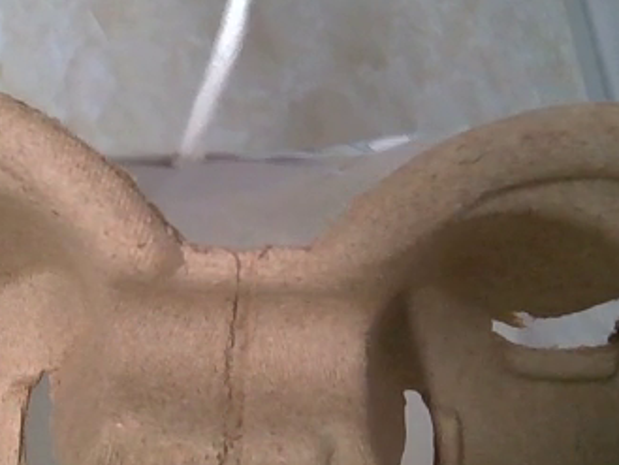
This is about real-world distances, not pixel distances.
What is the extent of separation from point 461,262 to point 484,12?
507 millimetres

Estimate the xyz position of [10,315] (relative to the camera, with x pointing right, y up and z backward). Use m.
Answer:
(-0.046, -0.013, -0.108)

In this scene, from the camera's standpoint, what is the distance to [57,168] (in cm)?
7.5

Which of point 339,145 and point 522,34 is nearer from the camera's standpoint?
point 339,145

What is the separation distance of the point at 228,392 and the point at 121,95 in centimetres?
37.6

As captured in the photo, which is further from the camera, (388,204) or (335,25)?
(335,25)

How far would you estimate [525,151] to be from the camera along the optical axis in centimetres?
8.0

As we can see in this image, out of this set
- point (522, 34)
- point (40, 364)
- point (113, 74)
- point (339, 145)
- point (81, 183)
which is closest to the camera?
point (81, 183)

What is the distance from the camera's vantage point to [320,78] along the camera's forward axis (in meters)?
0.491

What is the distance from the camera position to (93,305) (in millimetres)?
90

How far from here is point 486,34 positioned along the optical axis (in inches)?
22.11

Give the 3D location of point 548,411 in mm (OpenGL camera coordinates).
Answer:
(37, -28, -120)

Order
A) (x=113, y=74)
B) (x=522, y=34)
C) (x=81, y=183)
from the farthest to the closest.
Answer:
(x=522, y=34) > (x=113, y=74) > (x=81, y=183)

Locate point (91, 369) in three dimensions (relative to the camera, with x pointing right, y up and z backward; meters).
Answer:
(-0.027, -0.017, -0.088)

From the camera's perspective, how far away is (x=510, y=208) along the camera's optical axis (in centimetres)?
8.3

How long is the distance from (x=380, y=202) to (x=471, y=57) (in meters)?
0.498

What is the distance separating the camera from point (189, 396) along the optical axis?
7.9cm

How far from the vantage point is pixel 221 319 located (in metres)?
0.080

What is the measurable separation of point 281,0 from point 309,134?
0.303ft

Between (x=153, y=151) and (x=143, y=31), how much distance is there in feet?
0.251

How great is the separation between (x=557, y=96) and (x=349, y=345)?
0.539 metres

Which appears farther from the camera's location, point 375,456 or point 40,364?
point 40,364

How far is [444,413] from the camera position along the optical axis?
0.119 metres
